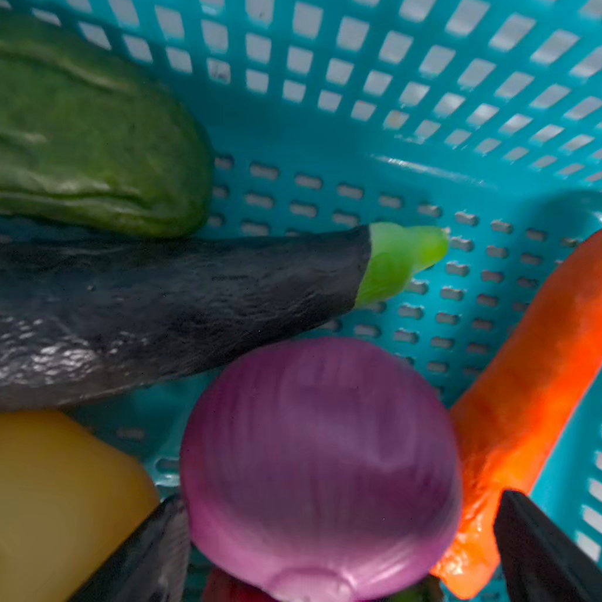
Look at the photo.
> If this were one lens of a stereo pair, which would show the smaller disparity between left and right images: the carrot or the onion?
the carrot
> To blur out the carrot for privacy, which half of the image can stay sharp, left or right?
left
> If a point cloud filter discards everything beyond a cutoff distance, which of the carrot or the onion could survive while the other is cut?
the onion
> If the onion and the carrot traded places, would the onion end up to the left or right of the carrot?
right
